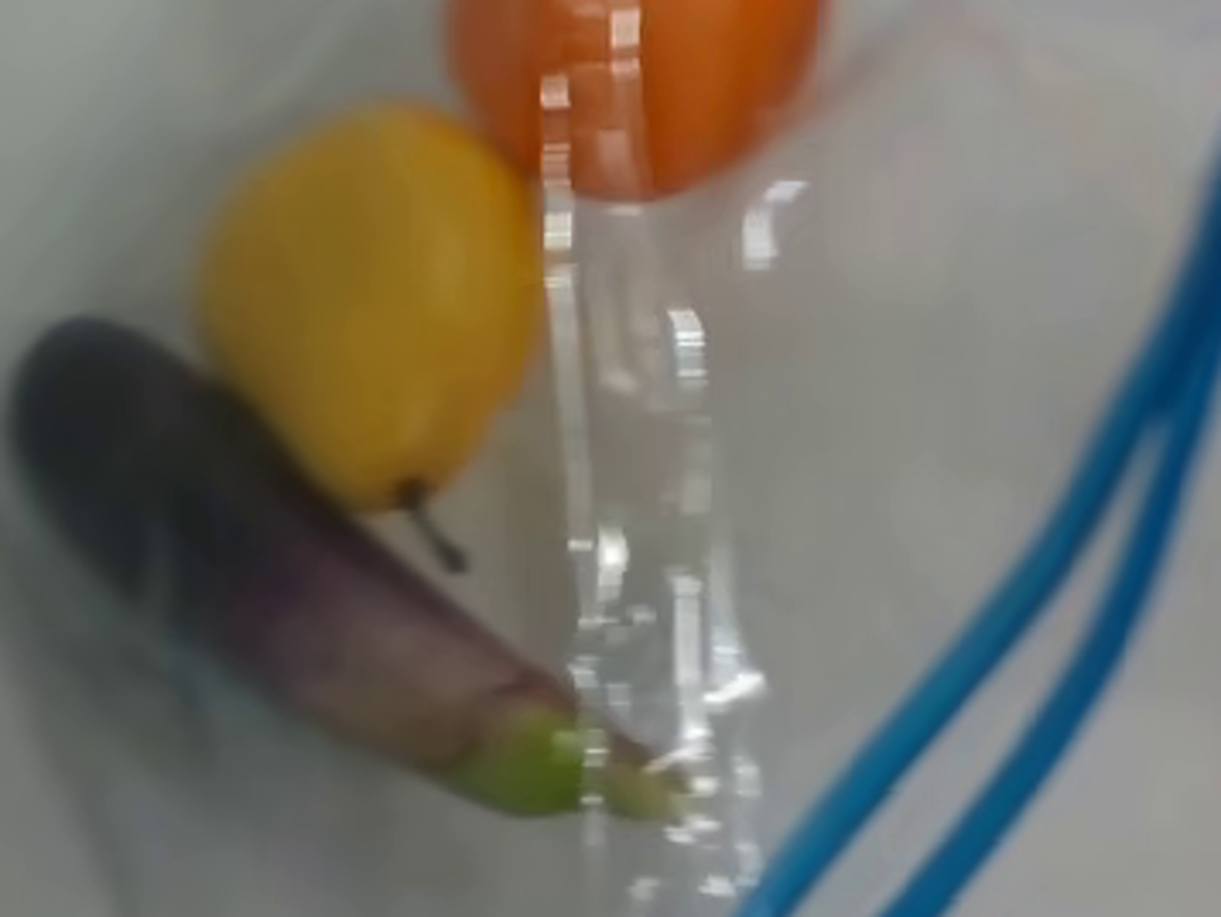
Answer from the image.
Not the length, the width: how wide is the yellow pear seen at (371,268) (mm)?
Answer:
74 mm
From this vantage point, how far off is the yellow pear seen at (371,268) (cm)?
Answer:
43.0 cm
